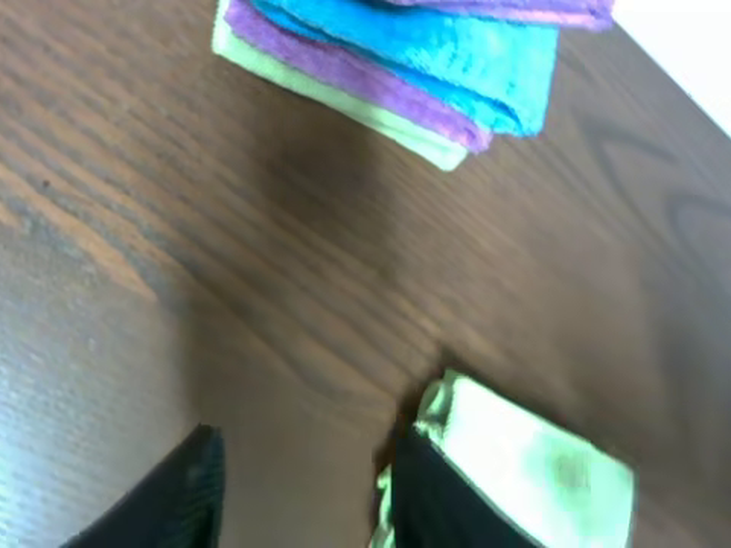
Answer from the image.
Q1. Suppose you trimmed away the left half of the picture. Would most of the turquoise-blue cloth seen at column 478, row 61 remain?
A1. yes

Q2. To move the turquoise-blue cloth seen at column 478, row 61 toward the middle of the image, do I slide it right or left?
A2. left

